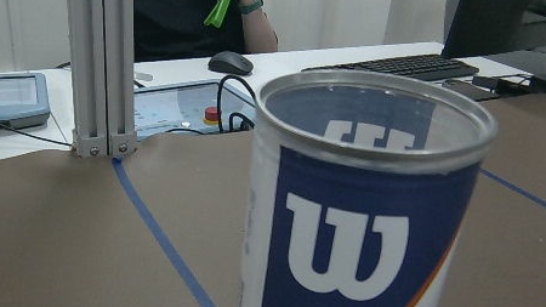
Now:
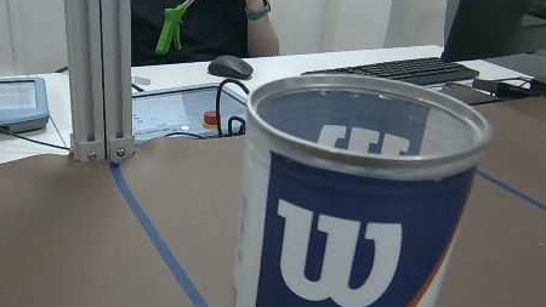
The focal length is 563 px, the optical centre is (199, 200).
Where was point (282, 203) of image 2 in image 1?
[290, 196]
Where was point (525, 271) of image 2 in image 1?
[525, 266]
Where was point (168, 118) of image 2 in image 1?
[168, 114]
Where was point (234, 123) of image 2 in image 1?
[235, 119]
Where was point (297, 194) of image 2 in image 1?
[306, 188]
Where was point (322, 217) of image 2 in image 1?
[330, 210]
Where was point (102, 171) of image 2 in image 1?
[104, 167]
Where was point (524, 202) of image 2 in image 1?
[524, 198]
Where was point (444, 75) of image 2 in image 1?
[444, 72]
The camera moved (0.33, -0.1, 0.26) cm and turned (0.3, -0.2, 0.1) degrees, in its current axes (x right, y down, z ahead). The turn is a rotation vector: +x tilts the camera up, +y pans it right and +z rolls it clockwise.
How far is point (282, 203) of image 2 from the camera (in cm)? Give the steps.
In image 1: (290, 196)
Lens distortion: small
With the camera's turn undone = (290, 196) rotated by (-0.3, 0.2, -0.1) degrees = (292, 199)
Disparity in x = 292 − 282 = 10 px
Pixels from centre = 292 − 199 = 93 px
Depth = (focal length × move right − pixels from centre × move ahead) ÷ disparity = (563 × 0.33 − 93 × 0.26) ÷ 10 = (185.79 − 24.18) ÷ 10 = 161.61 ÷ 10 = 16.2 cm
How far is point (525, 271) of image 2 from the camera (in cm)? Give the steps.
In image 1: (525, 266)
Lens distortion: small
With the camera's turn undone = (525, 266) rotated by (-0.3, 0.2, -0.1) degrees = (528, 269)
Disparity in x = 528 − 525 = 3 px, too small to triangulate
Depth ≈ 47.5 cm
